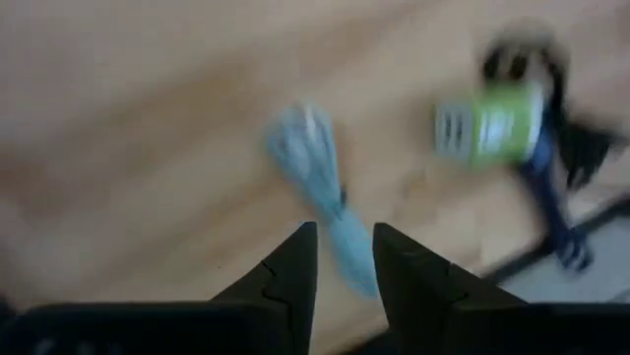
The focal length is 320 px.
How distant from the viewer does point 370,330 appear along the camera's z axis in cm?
23.1

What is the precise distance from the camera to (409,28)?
16.9 cm

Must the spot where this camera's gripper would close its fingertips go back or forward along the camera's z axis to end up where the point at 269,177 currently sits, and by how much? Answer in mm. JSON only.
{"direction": "forward", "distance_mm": 65}

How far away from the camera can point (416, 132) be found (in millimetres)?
196

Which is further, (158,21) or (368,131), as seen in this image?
(368,131)

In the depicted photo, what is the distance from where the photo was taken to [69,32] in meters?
0.124

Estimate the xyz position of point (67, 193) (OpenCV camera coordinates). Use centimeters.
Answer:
(-11.5, 0.6, 14.5)

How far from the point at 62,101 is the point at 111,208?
52mm

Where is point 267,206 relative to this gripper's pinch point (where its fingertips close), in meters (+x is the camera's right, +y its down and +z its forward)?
(-0.039, -0.004, 0.072)

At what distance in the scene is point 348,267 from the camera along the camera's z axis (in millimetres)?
202

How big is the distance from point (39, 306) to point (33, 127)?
0.298ft

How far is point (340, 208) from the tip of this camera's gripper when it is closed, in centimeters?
7.6

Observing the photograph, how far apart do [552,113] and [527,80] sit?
29mm

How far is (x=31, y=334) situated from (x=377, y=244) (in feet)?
0.267

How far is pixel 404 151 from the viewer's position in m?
0.198

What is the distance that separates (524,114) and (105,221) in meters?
0.209

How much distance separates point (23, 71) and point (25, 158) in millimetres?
36

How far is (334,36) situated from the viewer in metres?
0.158

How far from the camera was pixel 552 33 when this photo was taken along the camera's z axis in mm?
183

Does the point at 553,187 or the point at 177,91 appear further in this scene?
the point at 553,187

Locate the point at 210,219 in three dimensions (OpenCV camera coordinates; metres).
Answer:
(-0.058, 0.021, 0.173)

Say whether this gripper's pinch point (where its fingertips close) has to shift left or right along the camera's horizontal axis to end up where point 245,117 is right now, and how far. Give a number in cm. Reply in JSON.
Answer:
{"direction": "left", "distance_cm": 4.6}

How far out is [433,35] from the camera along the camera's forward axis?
175mm

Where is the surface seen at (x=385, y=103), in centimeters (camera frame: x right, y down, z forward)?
(3.8, -4.4, 18.1)

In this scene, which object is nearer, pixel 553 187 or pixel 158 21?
pixel 158 21
